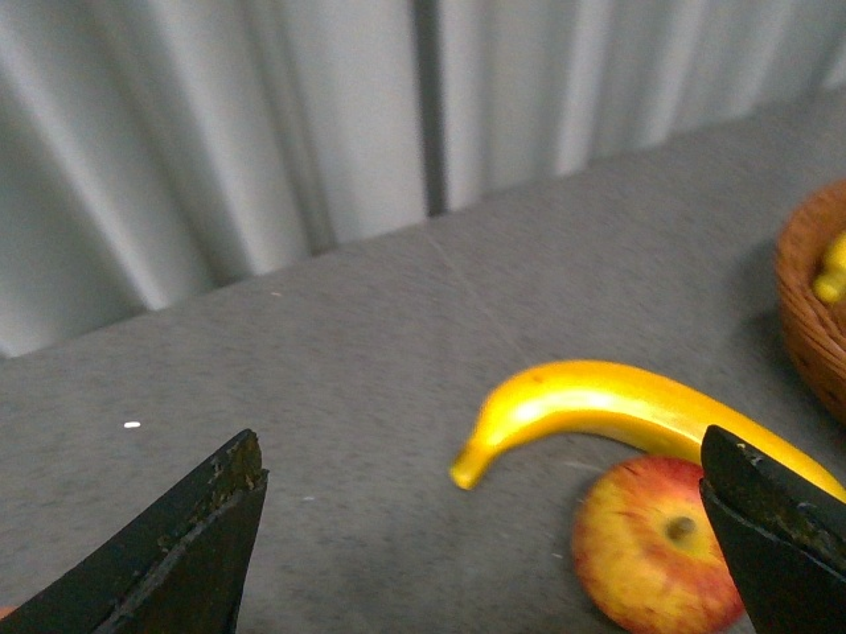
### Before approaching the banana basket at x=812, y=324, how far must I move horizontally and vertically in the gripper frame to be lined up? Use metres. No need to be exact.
Go 0.21 m to the right and 0.07 m down.

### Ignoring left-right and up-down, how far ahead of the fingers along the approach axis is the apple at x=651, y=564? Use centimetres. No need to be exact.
5 cm ahead.

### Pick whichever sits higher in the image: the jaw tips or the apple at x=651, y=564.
The jaw tips are higher in the image.

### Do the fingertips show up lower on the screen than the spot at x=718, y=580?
No.

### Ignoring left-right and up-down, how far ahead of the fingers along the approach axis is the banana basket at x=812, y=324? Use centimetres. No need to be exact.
The banana basket at x=812, y=324: 17 cm.

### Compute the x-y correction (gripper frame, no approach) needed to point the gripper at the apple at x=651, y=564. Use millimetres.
Aligning the claw with the apple at x=651, y=564 in gripper coordinates takes 78 mm to the right and 108 mm down.

